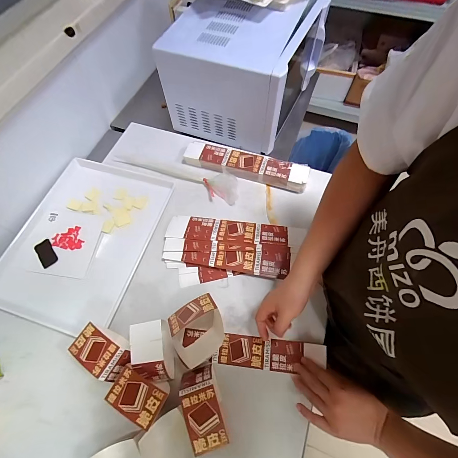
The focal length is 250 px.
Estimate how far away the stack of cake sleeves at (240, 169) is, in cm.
71.0
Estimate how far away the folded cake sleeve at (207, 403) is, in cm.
45.6
